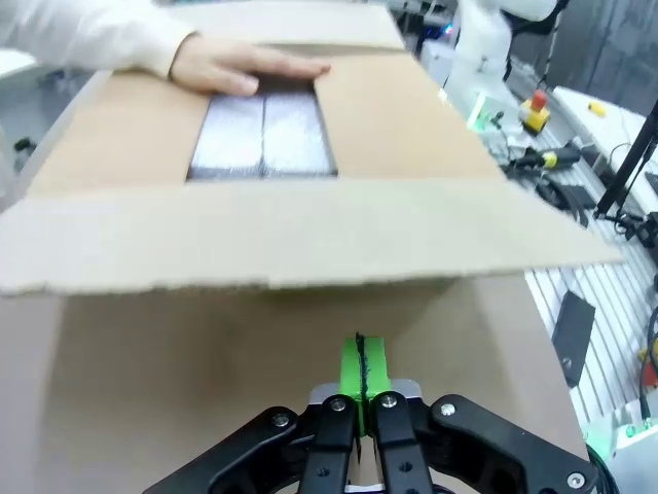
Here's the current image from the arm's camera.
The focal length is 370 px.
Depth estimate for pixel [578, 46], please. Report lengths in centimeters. 249.8cm
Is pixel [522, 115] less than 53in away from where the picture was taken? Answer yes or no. yes
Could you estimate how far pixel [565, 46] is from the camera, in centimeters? 261.3cm
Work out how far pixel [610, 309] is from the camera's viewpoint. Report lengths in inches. 19.2in
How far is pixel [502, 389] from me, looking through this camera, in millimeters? 255mm
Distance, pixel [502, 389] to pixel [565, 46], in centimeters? 376.7cm
